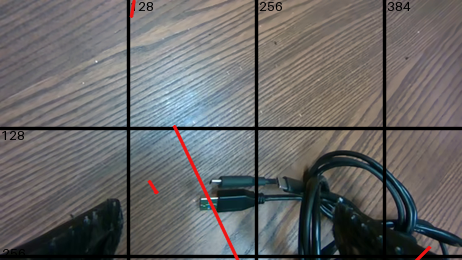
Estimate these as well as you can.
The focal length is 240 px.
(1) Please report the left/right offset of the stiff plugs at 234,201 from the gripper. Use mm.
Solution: right by 3 mm
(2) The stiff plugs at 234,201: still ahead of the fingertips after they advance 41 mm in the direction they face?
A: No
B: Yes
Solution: B
